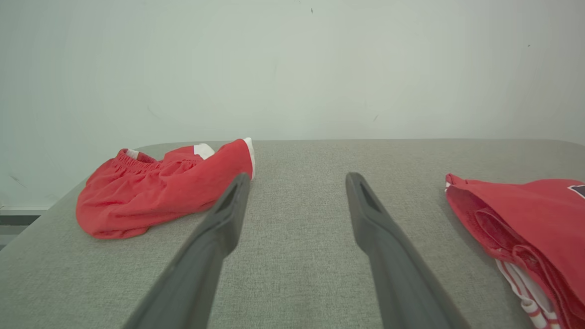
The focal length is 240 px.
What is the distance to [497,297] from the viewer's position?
7.74 inches

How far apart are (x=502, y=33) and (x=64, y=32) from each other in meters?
1.051

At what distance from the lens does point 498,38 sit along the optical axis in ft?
1.926

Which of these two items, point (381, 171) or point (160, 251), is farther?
point (381, 171)

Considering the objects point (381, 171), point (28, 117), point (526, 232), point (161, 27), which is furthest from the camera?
point (28, 117)

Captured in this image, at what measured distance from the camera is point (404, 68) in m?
0.608

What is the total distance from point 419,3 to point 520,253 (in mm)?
578

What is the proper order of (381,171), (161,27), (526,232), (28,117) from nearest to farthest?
1. (526,232)
2. (381,171)
3. (161,27)
4. (28,117)

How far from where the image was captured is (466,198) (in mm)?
263

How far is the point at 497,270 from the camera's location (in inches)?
8.57

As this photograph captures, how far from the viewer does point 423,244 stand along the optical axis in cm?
24.2

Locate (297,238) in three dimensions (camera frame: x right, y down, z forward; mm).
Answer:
(5, 77, 249)

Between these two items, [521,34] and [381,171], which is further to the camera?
[521,34]

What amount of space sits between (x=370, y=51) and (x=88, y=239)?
640 mm

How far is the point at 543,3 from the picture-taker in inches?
21.96

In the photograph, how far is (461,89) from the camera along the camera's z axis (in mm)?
637

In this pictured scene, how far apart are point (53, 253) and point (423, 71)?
0.772 meters

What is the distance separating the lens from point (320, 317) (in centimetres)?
18.6

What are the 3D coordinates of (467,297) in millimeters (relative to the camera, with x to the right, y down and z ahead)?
(152, 116, 197)

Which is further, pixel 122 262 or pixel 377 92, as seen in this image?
pixel 377 92

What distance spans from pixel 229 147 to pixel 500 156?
478mm

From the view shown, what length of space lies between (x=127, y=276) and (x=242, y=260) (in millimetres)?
106

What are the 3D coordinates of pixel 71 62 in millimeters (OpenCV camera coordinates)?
(-530, -244, 566)
